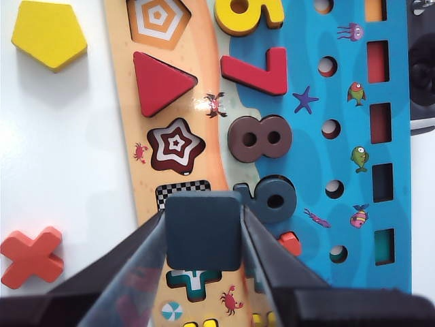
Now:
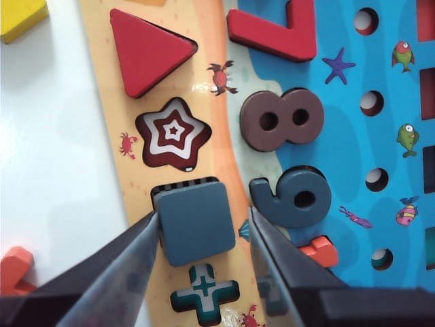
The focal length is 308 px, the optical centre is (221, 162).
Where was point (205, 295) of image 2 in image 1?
[194, 276]
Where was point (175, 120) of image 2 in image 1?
[177, 135]
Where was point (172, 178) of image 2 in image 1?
[173, 180]
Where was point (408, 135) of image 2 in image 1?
[360, 155]
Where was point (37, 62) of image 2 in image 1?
[75, 87]
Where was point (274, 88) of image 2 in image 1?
[255, 114]
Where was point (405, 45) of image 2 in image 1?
[358, 86]
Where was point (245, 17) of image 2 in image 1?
[234, 61]
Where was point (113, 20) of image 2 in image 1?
[135, 60]
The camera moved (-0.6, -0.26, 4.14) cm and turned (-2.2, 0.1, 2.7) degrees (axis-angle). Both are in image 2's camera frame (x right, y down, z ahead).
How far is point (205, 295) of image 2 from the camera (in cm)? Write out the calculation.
Same point in image 1: (194, 276)
Lens distortion: small
Without the rotation = (194, 276) rotated by (2.2, -0.1, -2.7) degrees = (199, 264)
Parallax in y = 264 - 295 = -31 px
Pixels from centre = 264 - 162 = 102 px
Depth = (focal length · move down - pixels from centre · move ahead) / parallax = (308 · (-0.26) - 102 · 4.14) / (-31) = (-80.08 - 422.28) / (-31) = -502.36 / (-31) = 16.2 cm
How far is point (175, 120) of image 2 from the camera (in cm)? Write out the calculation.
Same point in image 1: (177, 135)
Lens distortion: small
Without the rotation = (177, 135) rotated by (2.2, -0.1, -2.7) degrees = (175, 125)
Parallax in y = 125 - 120 = 5 px, too small to triangulate
Estimated depth ≈ 14.6 cm
